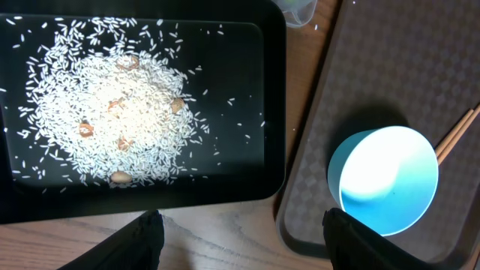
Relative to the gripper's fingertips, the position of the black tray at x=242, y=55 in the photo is higher.
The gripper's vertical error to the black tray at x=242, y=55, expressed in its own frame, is 1.4 inches up.
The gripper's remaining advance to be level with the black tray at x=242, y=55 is 7.6 inches.
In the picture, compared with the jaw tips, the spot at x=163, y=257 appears lower.
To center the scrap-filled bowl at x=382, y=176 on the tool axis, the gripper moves 6.9 inches right and 4.2 inches down.
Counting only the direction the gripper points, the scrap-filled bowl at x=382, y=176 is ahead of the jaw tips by 7.0 inches.
